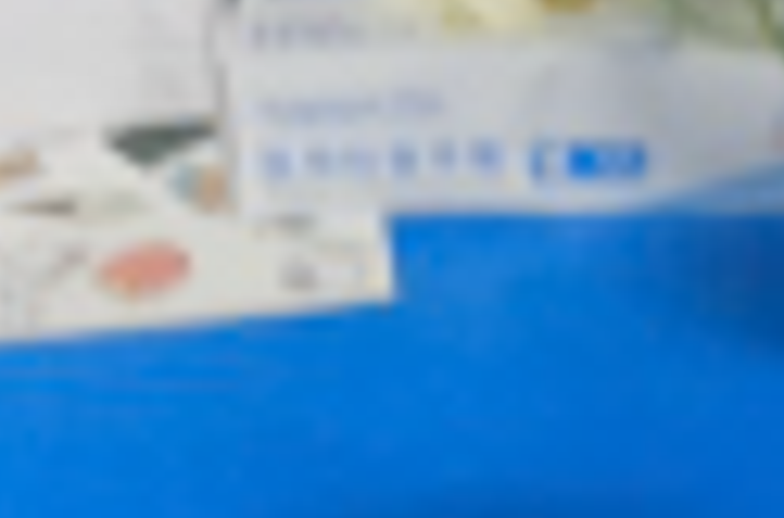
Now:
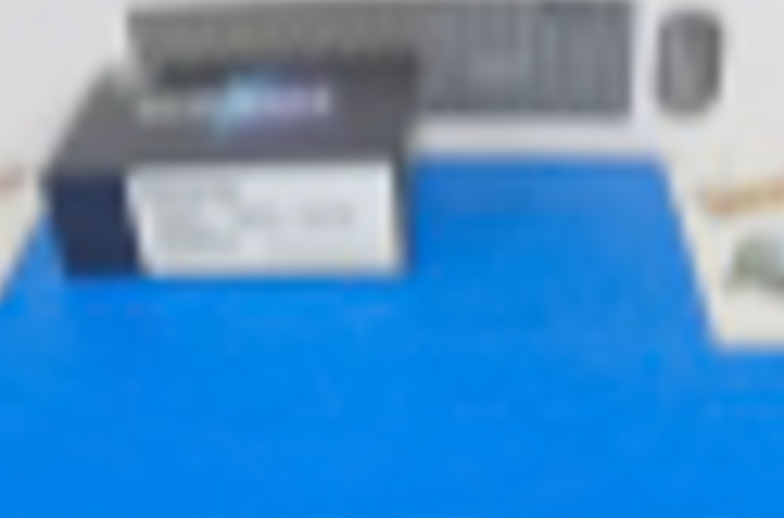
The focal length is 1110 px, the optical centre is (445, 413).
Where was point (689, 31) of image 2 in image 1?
out of view
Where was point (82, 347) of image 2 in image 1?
out of view
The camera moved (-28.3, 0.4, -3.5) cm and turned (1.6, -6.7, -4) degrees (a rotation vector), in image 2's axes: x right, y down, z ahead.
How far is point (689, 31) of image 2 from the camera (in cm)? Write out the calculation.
Same point in image 1: out of view, so can't triangulate
Depth ≈ 45.2 cm
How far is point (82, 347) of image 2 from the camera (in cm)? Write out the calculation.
Same point in image 1: out of view, so can't triangulate
Depth ≈ 41.3 cm
